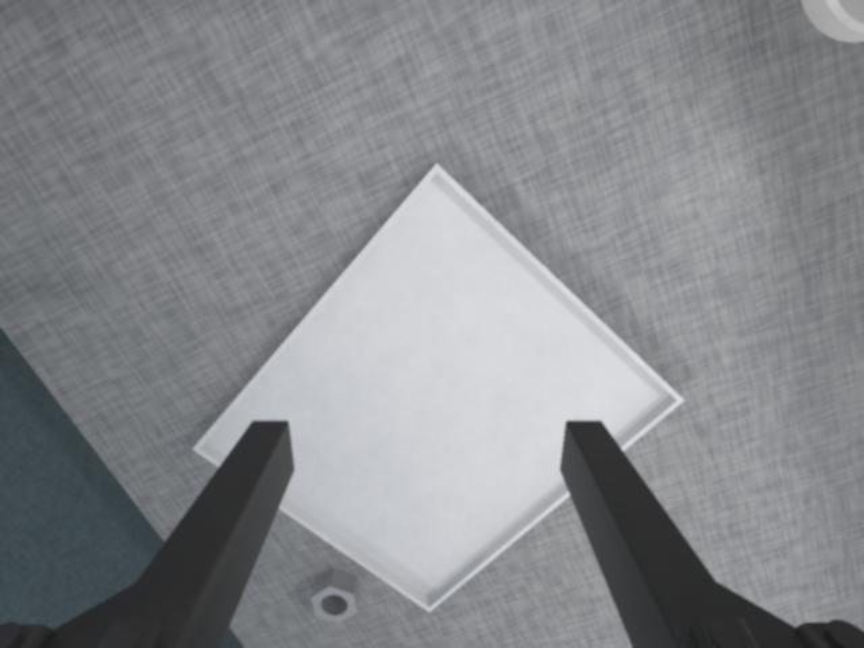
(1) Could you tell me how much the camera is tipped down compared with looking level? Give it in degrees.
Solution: 72
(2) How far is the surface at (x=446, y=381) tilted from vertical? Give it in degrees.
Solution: 90
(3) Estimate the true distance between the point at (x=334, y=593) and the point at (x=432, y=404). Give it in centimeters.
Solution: 20
